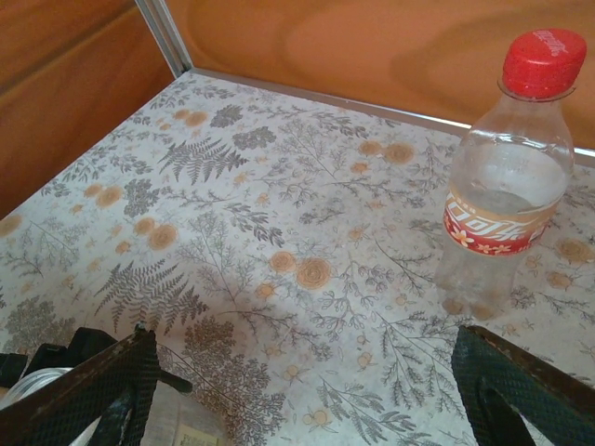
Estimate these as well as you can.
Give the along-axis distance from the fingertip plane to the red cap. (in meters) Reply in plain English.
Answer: It's 0.098 metres.
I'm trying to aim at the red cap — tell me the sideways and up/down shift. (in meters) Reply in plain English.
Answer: 0.102 metres right and 0.066 metres up to line up with the red cap.
